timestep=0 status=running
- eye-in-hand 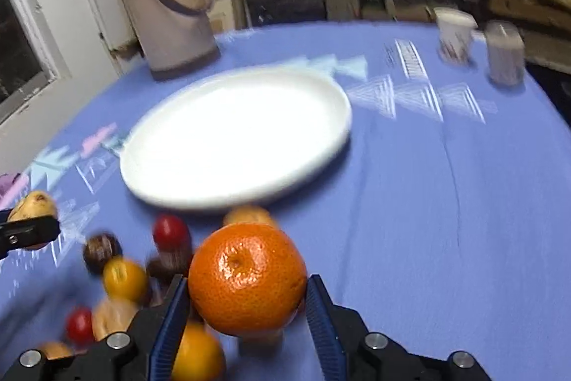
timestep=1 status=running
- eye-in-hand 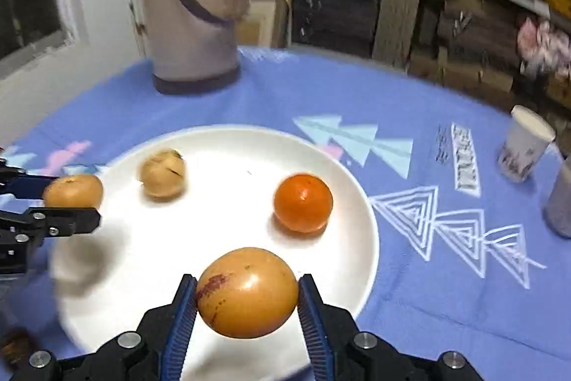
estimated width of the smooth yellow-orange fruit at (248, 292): 40 mm
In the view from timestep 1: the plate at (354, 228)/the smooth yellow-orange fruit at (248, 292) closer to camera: the smooth yellow-orange fruit
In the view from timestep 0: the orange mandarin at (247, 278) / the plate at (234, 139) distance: 255 mm
